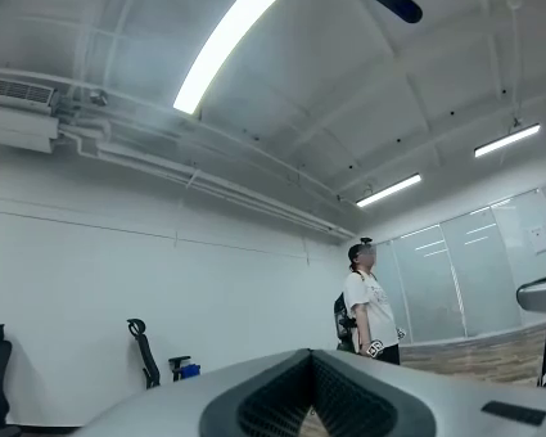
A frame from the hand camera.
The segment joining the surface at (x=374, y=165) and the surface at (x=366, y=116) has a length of 1.29 meters.
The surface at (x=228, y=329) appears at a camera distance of 2.36 meters.
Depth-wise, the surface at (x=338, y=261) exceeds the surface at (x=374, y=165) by 0.74 meters.
